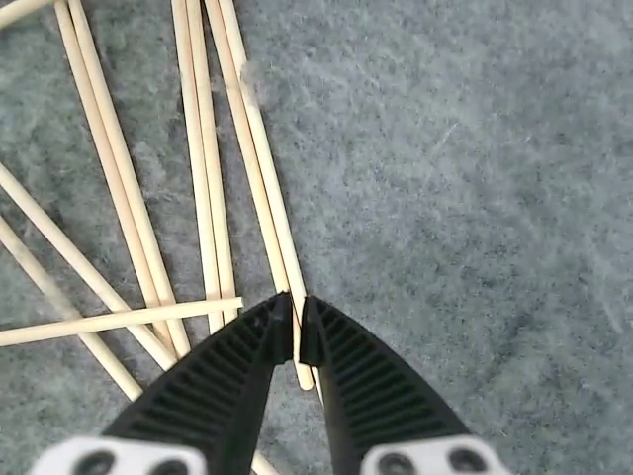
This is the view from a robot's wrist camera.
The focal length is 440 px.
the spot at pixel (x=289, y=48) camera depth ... 0.189 m
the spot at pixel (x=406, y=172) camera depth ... 0.191 m
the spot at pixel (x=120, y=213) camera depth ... 0.180 m
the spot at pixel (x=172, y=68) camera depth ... 0.184 m
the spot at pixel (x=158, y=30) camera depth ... 0.185 m
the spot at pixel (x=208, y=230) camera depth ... 0.180 m
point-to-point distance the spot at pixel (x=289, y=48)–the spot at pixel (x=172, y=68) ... 0.049 m
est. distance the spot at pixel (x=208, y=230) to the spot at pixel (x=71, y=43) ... 0.094 m
